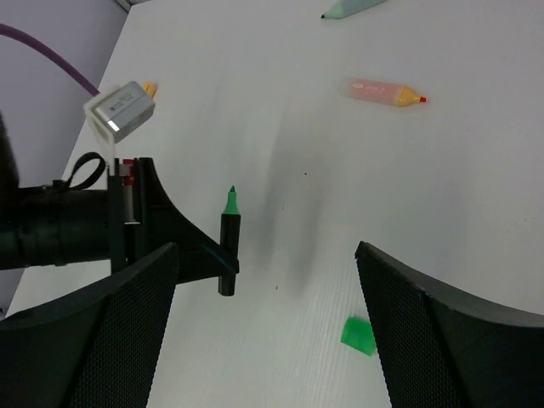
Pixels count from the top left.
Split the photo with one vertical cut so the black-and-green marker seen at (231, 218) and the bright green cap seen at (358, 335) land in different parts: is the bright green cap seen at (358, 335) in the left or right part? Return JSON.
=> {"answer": "right"}
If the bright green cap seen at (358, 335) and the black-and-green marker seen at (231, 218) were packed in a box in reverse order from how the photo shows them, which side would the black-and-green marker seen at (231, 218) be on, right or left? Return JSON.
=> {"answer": "right"}
